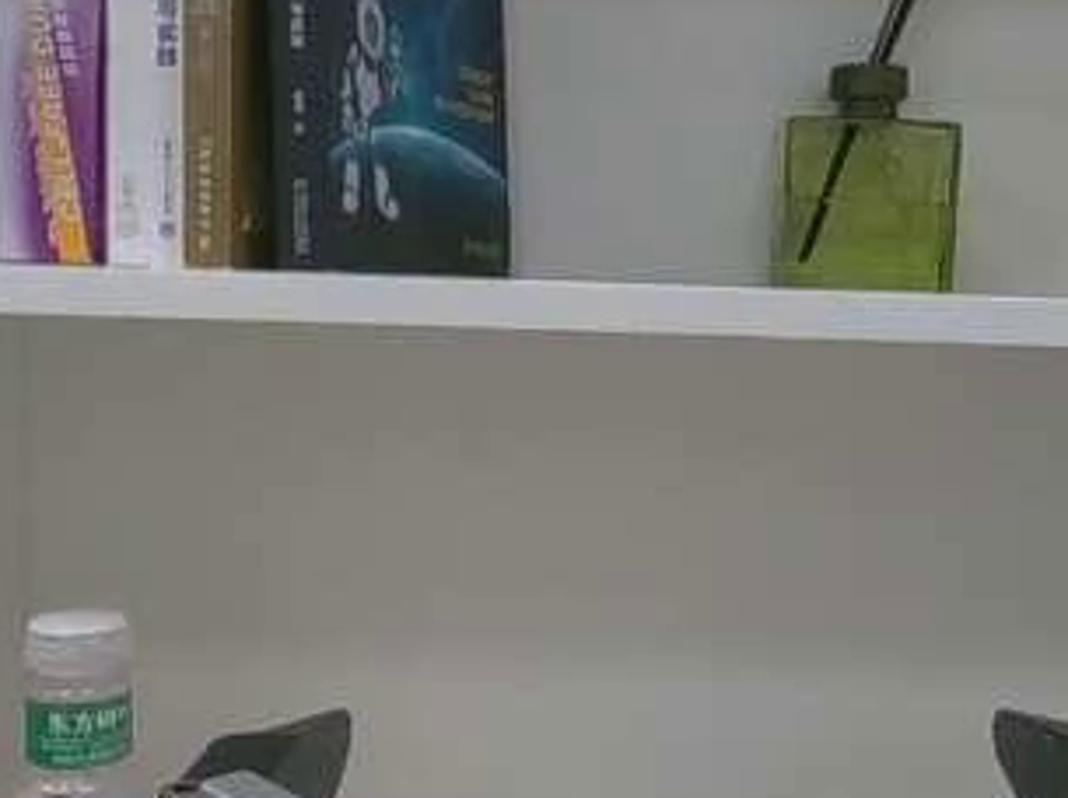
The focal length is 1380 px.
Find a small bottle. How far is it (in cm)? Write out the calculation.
Position in the image: (866, 176)
Edges: (782, 172), (957, 181)
Size in the image = √((957 − 782)² + (181 − 172)²) = 175 px
True size ≈ 9.0 cm
Distance from the camera = focal length × true size / size in the image = 1380 × 9.0 / 175 = 71.0 cm
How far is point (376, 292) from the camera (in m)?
0.51
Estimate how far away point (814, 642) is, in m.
0.77
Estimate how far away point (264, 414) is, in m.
0.75
